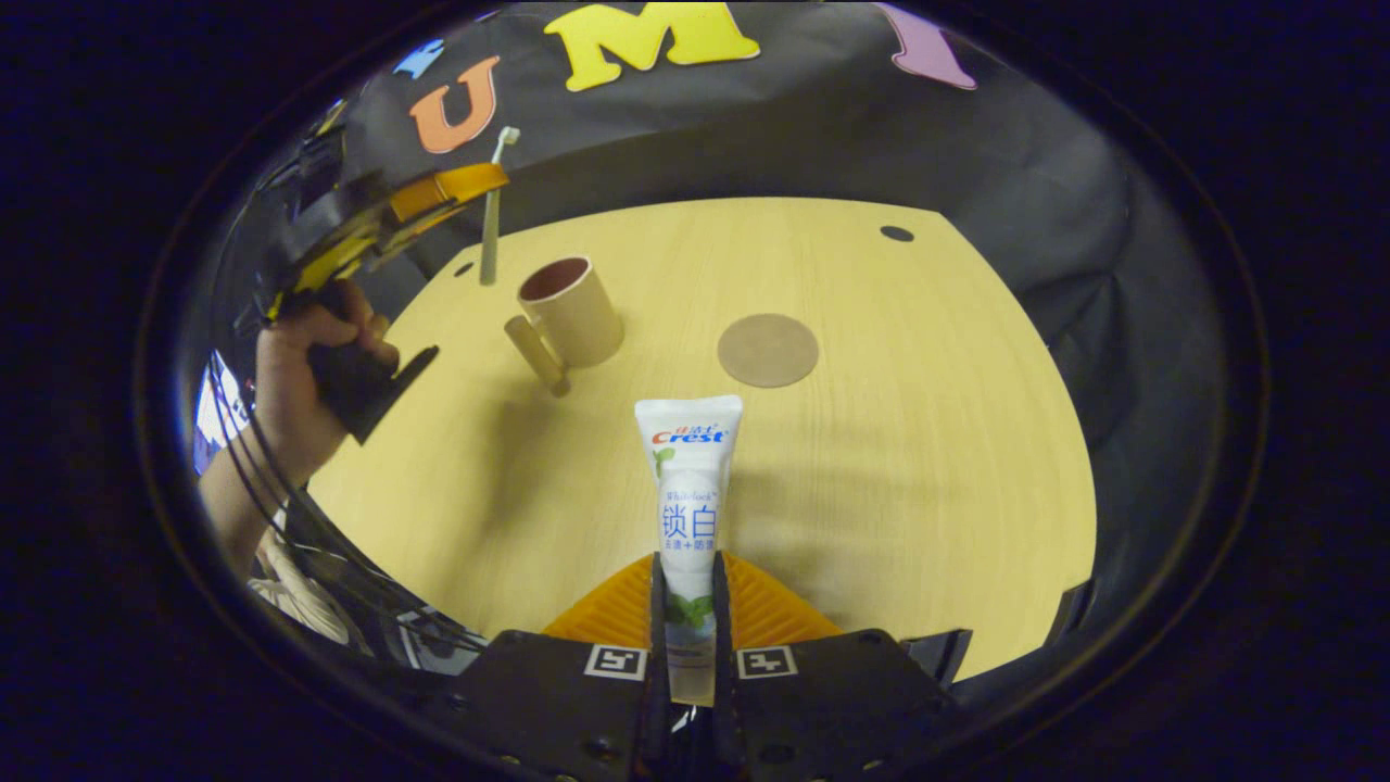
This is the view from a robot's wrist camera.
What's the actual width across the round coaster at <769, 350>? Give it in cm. approximately 9.1 cm
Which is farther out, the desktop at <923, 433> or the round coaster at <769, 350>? the round coaster
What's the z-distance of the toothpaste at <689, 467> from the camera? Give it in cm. approximately 12.7 cm
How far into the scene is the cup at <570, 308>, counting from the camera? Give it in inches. approximately 10.3 in
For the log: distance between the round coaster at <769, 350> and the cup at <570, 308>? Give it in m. approximately 0.174 m
